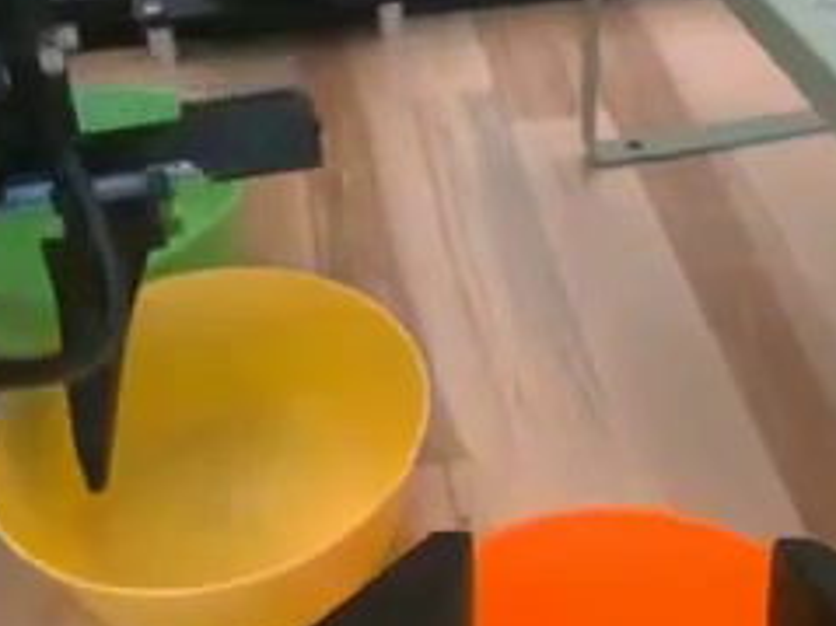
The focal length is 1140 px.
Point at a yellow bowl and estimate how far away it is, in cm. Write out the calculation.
Pixel: (243, 522)
Edge pixels: (65, 580), (398, 326)
Span in pixels = √((398 - 65)² + (580 - 326)²) = 419 px
Actual span ≈ 11.4 cm
Depth = focal length × actual span / span in pixels = 1140 × 11.4 / 419 = 31.0 cm
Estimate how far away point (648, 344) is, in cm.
39.0
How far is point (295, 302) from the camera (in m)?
0.345
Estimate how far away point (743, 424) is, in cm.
36.3
